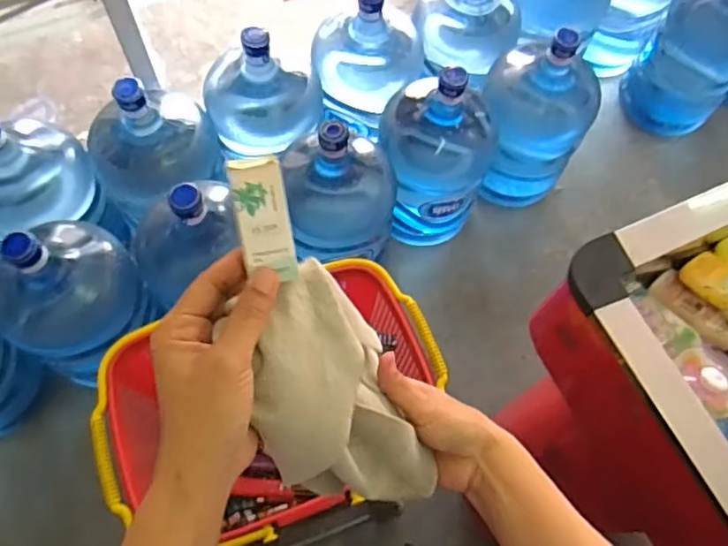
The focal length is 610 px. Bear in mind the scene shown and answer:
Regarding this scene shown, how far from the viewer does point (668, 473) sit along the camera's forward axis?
57.5cm

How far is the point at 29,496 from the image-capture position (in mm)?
1429

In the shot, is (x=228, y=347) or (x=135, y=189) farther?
(x=135, y=189)

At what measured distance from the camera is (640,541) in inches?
26.36

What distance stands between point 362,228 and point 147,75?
2.077ft

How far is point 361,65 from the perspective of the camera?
148.2 cm

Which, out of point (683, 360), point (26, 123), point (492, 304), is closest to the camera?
point (683, 360)

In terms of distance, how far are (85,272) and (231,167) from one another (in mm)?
951

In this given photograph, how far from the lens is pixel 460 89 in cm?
122.8

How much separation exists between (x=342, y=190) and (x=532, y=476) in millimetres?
880

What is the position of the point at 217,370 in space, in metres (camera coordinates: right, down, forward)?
(-0.077, 0.052, 0.324)

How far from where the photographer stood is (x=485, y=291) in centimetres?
163.1

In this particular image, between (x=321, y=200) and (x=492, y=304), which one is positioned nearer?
(x=321, y=200)

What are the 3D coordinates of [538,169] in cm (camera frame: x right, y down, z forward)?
(46.6, -27.7, 164.0)

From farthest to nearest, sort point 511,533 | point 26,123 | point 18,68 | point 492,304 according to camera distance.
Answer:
point 18,68 > point 492,304 > point 26,123 > point 511,533

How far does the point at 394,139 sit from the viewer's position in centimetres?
134.6

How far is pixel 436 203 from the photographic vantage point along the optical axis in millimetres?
1450

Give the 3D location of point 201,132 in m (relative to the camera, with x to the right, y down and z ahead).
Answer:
(-0.352, -0.304, 1.331)

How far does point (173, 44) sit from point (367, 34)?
0.810m

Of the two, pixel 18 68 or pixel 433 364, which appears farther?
pixel 18 68

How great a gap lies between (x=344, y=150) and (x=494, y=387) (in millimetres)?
713

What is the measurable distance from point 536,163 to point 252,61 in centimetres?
78.5

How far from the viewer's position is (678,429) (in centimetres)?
54.6
